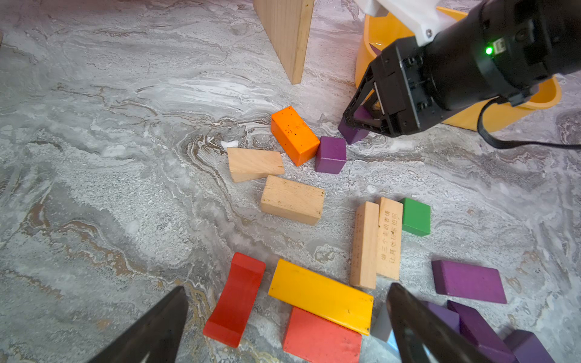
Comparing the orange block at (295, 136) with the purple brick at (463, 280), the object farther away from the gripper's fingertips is the purple brick.
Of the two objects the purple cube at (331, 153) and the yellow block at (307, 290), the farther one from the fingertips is the purple cube.
